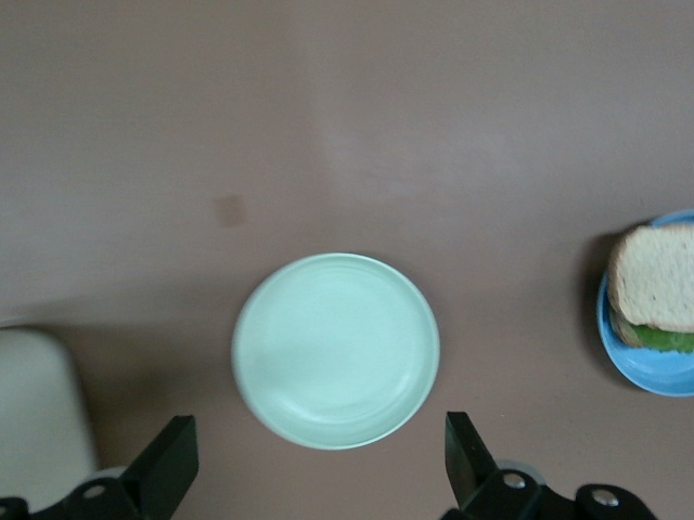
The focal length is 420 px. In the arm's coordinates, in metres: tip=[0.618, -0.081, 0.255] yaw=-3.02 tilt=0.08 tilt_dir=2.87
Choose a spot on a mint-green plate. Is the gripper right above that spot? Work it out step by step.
Mint-green plate: pixel (336, 343)
Spot straight below the gripper: (321, 296)
Gap right in the image ≈ 0.013 m
Gap up in the image ≈ -0.050 m
Image right, in the arm's axes = (cos(yaw), sin(yaw)) = (cos(-3.02), sin(-3.02)) = (-0.993, -0.121)
Image up, in the arm's axes = (-sin(yaw), cos(yaw)) = (0.121, -0.993)
Move = gap right * image right + gap up * image up = 0.013 * (-0.993, -0.121) + (-0.050) * (0.121, -0.993) = (-0.019, 0.048) m
New position = tip + move = (0.618, -0.081) + (-0.019, 0.048) = (0.599, -0.033) m
Length of the move = sqrt((-0.019)^2 + 0.048^2) = 0.052 m
Lined up (within 0.02 m)? 0.052 >= 0.02, so no
